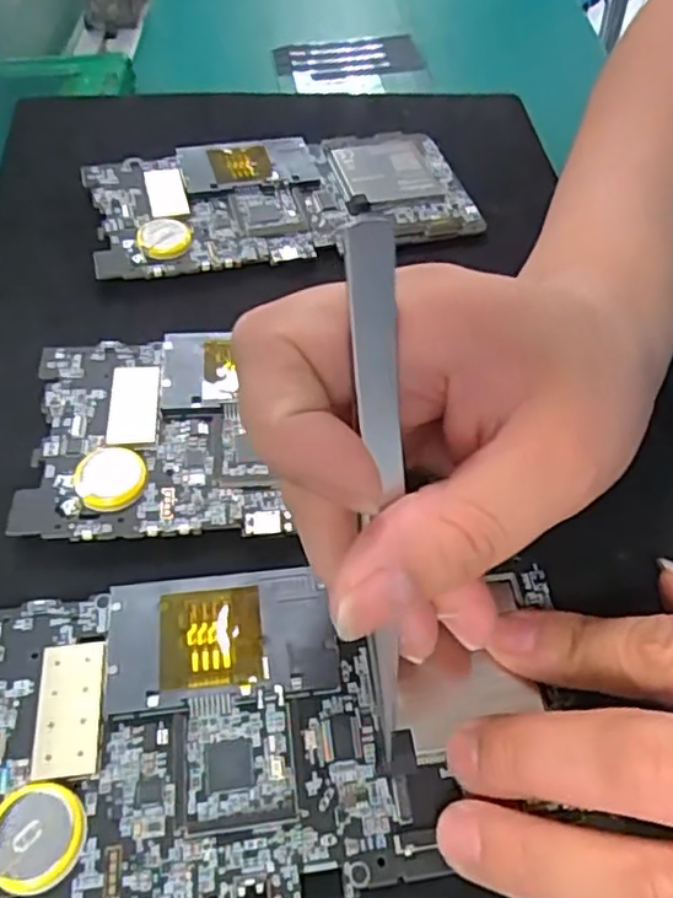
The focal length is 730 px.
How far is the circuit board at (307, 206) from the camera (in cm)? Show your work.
Edge pixels: (92, 260), (482, 213)
True size ≈ 16.2 cm
Apparent size = √((482 - 92)² + (260 - 213)²) = 393 px
Depth = focal length × true size / apparent size = 730 × 16.2 / 393 = 30.1 cm
